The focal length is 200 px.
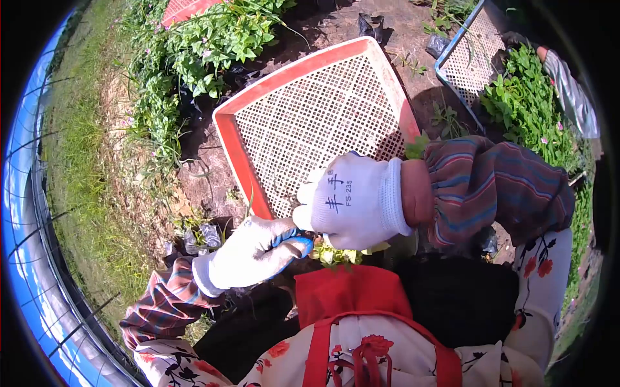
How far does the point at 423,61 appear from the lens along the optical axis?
1.053 ft

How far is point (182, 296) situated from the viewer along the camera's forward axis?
0.178m

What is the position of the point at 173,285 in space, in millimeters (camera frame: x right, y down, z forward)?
(-156, 94, 179)

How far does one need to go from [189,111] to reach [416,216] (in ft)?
1.925

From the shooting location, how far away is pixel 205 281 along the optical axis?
0.189 metres

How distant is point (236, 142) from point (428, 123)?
475mm

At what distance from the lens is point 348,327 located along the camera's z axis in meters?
0.205

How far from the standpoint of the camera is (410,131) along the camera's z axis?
35.3 cm

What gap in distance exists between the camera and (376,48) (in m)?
0.295

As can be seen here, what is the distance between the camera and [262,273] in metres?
0.199

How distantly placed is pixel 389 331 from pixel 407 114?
38.3 cm

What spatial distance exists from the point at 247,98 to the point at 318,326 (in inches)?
19.13

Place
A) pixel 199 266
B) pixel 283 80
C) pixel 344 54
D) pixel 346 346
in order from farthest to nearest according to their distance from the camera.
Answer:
pixel 283 80 > pixel 344 54 > pixel 199 266 > pixel 346 346

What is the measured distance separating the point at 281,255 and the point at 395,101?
1.298ft

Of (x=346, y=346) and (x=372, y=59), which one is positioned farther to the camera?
(x=372, y=59)

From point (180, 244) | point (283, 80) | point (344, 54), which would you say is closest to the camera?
point (344, 54)

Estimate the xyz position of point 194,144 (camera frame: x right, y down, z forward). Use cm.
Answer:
(-33.8, -18.1, 50.8)

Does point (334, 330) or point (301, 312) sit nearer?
point (334, 330)

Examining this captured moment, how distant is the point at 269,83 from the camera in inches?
15.15

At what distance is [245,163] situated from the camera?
1.572 feet

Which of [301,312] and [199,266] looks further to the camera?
[301,312]

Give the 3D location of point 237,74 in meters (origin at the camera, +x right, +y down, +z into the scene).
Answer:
(-0.161, -0.305, 0.370)

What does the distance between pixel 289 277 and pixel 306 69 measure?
0.540m
